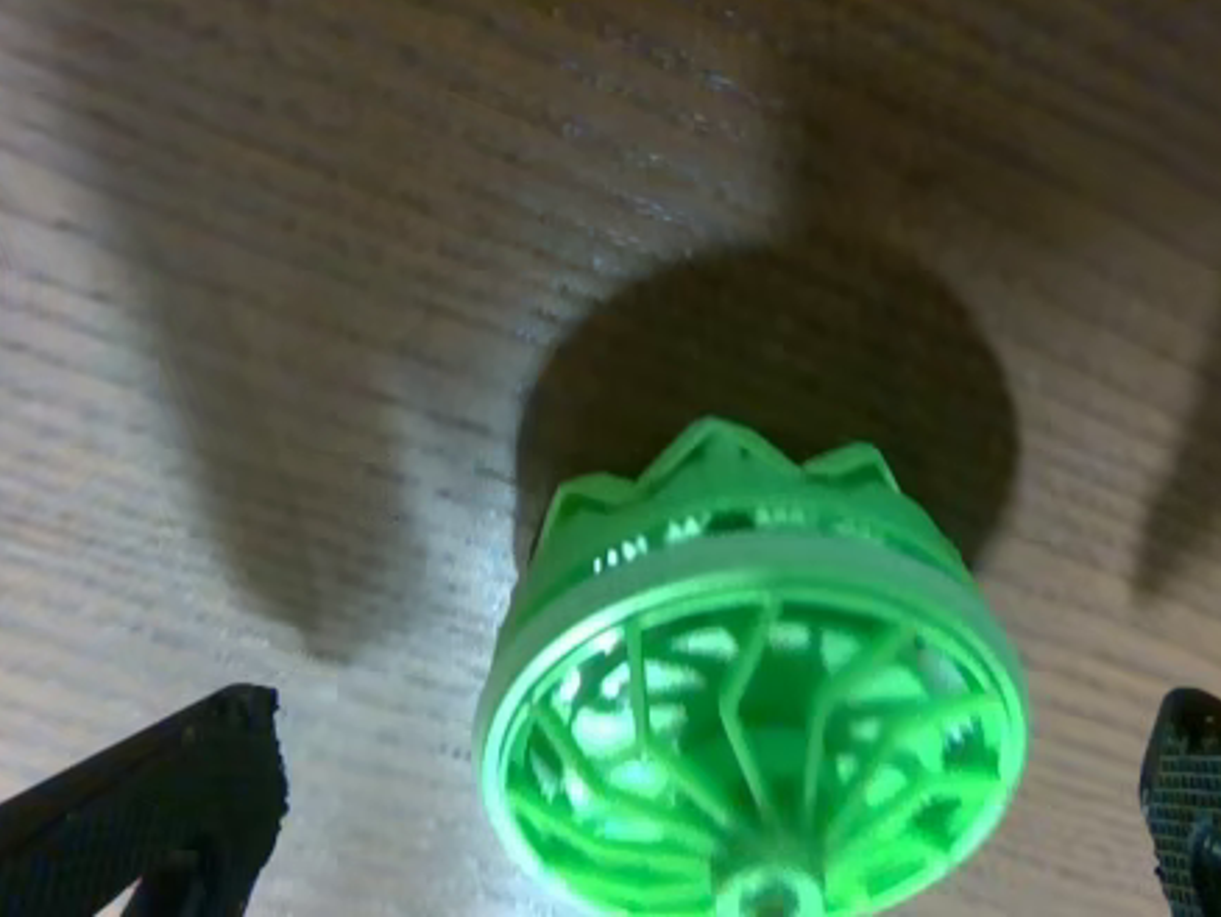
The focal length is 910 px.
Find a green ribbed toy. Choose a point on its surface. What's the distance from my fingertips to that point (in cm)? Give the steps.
Where the fingertips would meet: at (690, 737), depth ≈ 9.5 cm
Green ribbed toy: at (754, 712), depth ≈ 7.6 cm
Ahead = object depth − fingertip depth = 7.6 − 9.5 = -1.9 cm
Right of the fingertips ≈ 0.6 cm
Down from the fingertips ≈ -0.9 cm
Total distance = √(ahead² + right² + down²) = √((-1.9)² + 0.6² + (-0.9)²) = 2.2 cm
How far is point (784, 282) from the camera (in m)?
0.085
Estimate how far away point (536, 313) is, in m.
0.086
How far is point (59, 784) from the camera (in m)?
0.071
